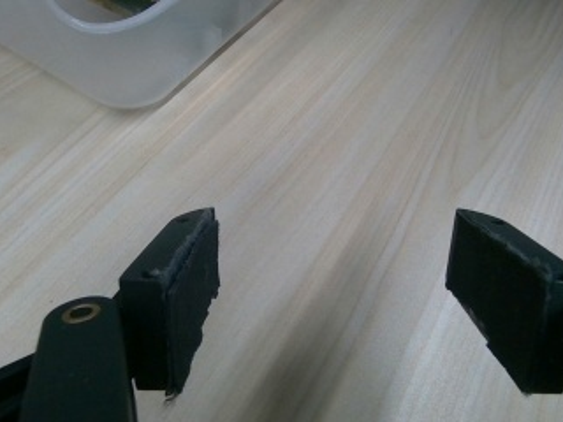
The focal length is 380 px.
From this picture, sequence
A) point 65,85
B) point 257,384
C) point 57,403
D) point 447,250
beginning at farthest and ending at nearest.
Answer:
point 65,85 > point 447,250 > point 257,384 > point 57,403

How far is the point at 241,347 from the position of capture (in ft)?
0.443

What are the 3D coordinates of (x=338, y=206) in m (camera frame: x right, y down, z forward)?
(0.025, -0.002, 0.164)

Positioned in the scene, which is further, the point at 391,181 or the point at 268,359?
the point at 391,181

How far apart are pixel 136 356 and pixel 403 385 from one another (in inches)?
3.91

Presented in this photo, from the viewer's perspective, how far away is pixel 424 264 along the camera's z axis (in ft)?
0.502

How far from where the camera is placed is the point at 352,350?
0.447 feet

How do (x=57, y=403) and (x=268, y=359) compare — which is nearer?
(x=57, y=403)

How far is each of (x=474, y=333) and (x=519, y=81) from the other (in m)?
0.150

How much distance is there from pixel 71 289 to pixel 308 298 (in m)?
0.086

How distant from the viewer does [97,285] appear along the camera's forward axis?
0.466 ft

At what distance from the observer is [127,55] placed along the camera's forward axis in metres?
0.143

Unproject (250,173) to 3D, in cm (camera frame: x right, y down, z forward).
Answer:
(-1.3, -1.7, 16.9)

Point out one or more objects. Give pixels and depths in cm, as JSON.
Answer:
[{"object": "wooden table", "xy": [386, 132], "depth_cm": 18.4}]

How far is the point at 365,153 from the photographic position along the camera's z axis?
7.00 inches

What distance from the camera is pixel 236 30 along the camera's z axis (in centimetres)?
19.8

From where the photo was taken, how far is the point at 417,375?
133 millimetres

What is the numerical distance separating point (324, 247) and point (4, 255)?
4.72 inches
